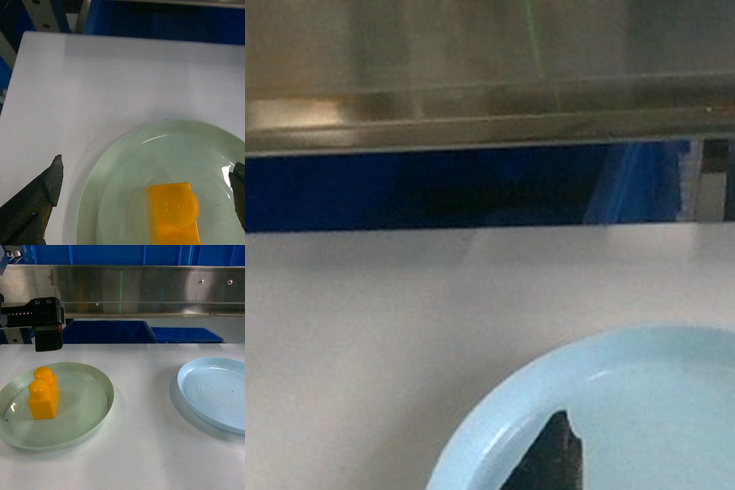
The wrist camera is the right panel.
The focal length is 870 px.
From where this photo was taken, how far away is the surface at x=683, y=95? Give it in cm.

Along the camera's viewing axis, the surface at x=683, y=95 is 38.9cm out.

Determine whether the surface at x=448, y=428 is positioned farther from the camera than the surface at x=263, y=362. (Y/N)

N.

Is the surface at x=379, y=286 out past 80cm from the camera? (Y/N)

N.

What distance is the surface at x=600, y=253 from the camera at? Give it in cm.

The depth of the surface at x=600, y=253 is 47.2cm.

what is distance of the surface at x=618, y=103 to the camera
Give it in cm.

Seen from the camera, the surface at x=618, y=103 lies at a depth of 40.1cm.

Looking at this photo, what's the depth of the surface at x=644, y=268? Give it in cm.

Measured from the camera, the surface at x=644, y=268 is 45.4cm away.

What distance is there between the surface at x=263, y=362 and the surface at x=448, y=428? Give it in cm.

The estimated distance from the surface at x=448, y=428 to the surface at x=263, y=362 is 11.6cm.

